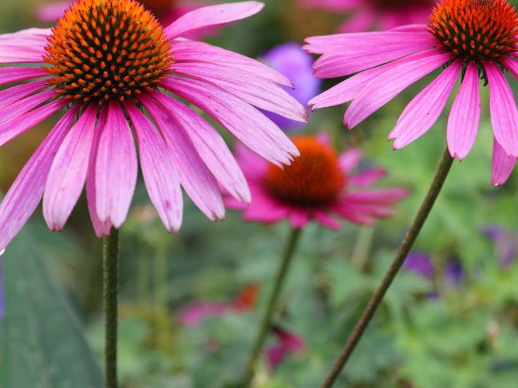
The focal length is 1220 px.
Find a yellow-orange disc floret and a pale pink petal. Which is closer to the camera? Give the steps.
Yellow-orange disc floret: pixel (107, 50), depth ≈ 31.7 cm
Pale pink petal: pixel (25, 189), depth ≈ 28.9 cm
Depths: 28.9 < 31.7
Closer to the camera: pale pink petal
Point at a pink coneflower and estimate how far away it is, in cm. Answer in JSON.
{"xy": [103, 114], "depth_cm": 30.8}
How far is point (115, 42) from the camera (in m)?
0.32
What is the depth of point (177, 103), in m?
0.31
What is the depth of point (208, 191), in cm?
28.7
